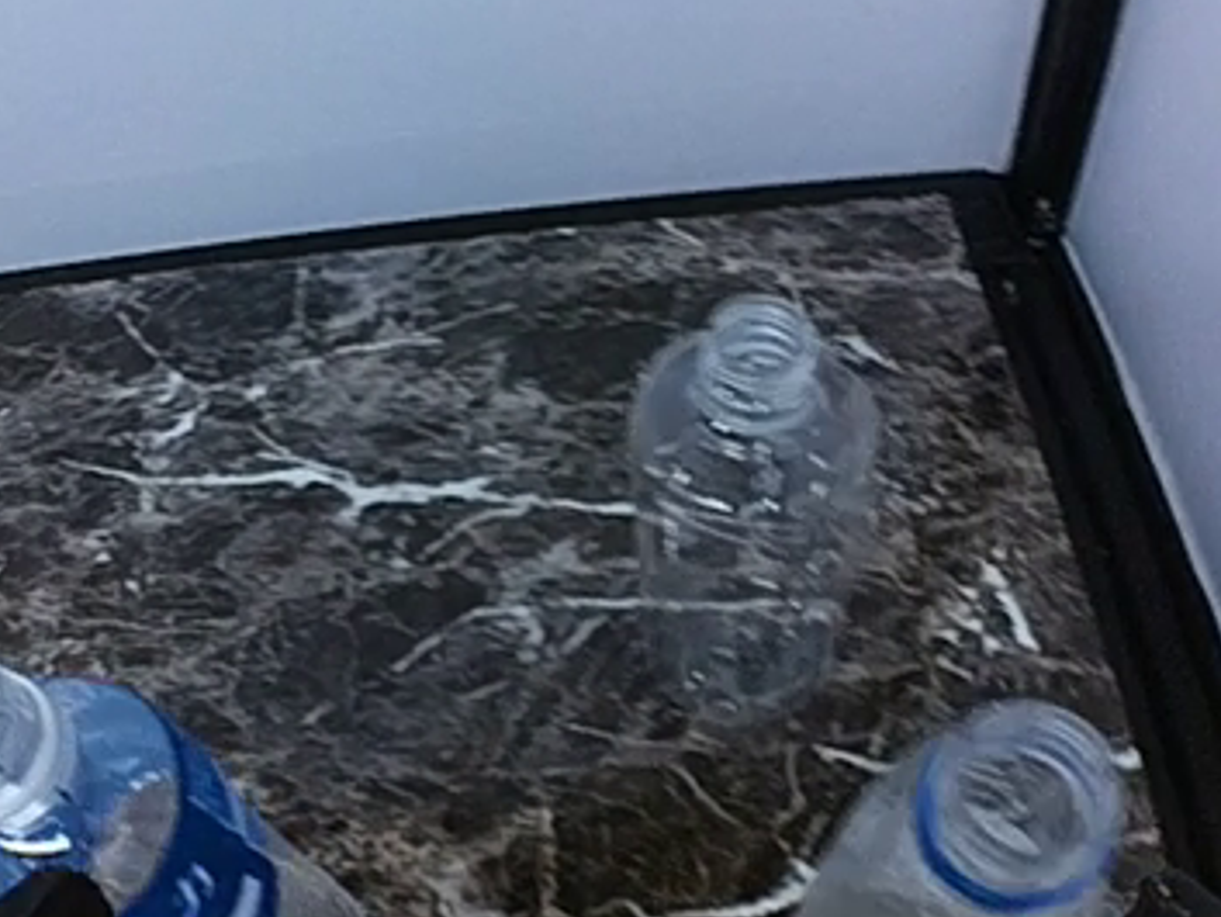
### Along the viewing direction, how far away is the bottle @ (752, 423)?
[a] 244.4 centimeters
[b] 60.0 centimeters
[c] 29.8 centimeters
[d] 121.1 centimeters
[c] 29.8 centimeters

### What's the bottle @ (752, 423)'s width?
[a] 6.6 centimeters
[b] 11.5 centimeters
[a] 6.6 centimeters

